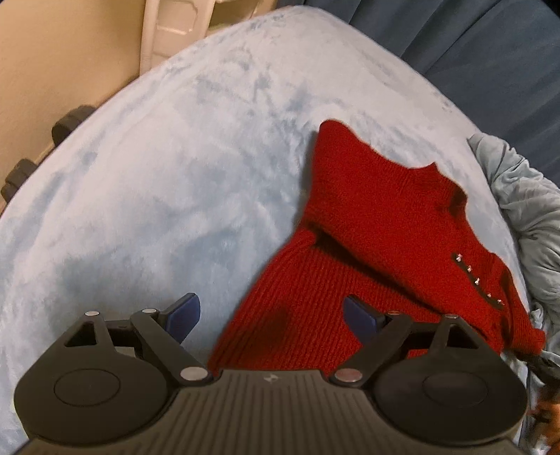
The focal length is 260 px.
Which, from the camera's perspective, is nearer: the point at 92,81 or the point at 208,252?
the point at 208,252

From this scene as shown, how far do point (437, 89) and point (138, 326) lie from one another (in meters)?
1.305

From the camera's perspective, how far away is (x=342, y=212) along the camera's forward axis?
0.846 ft

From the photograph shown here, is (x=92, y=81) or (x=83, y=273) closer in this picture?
(x=83, y=273)

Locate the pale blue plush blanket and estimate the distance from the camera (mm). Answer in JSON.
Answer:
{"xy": [168, 182], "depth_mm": 235}

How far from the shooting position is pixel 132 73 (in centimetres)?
75.7

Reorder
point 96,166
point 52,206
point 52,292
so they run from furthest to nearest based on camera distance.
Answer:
point 96,166
point 52,206
point 52,292

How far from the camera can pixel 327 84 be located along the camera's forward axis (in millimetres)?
463

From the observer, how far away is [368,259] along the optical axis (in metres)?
0.251

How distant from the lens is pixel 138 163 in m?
0.232

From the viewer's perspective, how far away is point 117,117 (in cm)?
24.9

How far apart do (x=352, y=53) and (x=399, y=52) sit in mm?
435

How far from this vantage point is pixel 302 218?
265mm

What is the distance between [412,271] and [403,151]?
286 mm

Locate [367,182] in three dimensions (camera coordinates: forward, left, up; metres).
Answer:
(0.309, -0.109, 0.056)

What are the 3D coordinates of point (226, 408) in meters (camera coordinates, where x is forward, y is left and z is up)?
(0.047, 0.012, -0.040)

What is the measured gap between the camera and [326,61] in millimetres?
534

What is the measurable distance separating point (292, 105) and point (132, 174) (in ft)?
0.847

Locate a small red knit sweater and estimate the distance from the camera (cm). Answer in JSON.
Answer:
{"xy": [382, 224], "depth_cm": 28.4}
